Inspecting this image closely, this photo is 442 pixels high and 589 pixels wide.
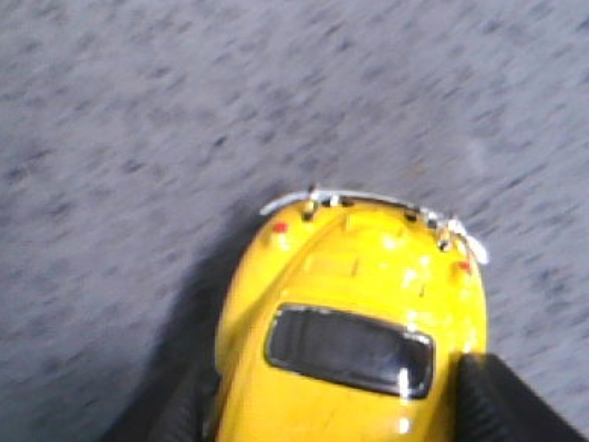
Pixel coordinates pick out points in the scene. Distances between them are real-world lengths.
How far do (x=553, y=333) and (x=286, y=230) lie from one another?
0.06 m

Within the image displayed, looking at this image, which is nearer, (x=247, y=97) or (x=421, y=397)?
(x=421, y=397)

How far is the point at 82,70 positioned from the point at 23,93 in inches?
0.53

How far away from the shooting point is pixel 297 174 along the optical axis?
149 millimetres

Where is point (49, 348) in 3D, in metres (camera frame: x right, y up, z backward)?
(-0.051, -0.027, -0.161)

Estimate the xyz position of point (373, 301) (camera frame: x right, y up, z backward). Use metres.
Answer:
(0.012, -0.012, -0.110)

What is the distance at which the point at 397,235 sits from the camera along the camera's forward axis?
0.12 m

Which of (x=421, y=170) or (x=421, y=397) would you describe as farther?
(x=421, y=170)

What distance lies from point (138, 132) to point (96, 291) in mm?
34

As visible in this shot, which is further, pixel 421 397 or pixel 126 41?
pixel 126 41

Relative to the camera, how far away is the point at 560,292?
14.2 cm

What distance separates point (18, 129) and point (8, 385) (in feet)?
0.18

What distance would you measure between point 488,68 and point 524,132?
14 millimetres

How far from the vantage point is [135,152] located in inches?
6.07

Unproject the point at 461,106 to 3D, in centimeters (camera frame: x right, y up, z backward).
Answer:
(3.2, 2.2, -14.2)

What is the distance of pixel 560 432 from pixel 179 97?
0.323 feet

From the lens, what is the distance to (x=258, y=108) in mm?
149

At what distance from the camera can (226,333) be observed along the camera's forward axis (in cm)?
11.8

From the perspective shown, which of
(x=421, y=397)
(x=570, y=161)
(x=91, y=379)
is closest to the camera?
(x=421, y=397)

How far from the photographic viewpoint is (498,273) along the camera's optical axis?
14.4cm

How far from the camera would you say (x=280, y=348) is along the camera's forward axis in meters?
0.11

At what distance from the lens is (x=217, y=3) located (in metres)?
0.15

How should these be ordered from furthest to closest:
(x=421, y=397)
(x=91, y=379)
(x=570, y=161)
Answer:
(x=91, y=379), (x=570, y=161), (x=421, y=397)
